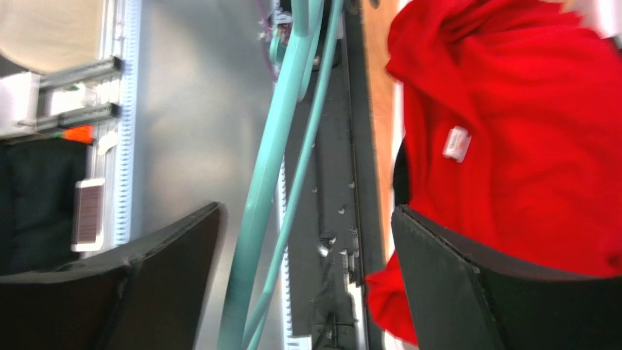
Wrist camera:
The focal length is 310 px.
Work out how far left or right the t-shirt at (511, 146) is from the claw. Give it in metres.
Right by 0.174 metres.
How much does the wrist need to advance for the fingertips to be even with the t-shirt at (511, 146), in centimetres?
10.5 centimetres.
